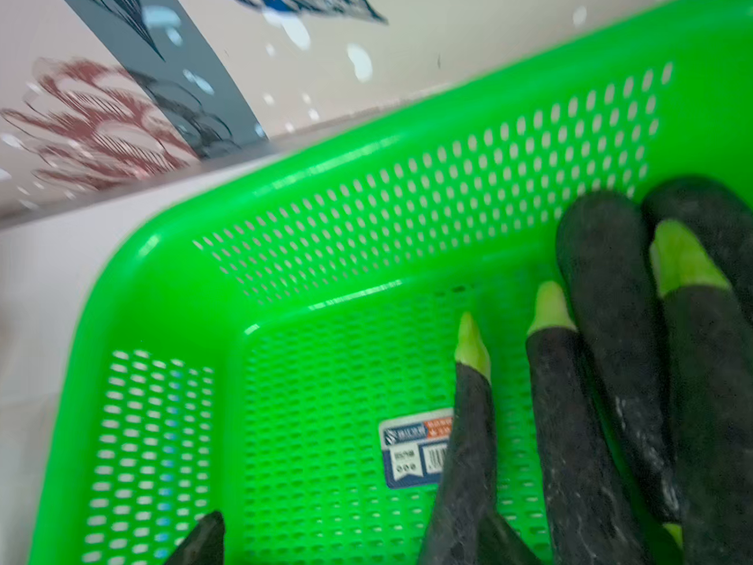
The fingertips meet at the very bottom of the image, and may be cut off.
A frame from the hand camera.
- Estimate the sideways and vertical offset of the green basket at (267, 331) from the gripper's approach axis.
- 2.5 inches to the left, then 2.0 inches down.
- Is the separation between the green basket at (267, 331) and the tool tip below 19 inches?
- Yes.
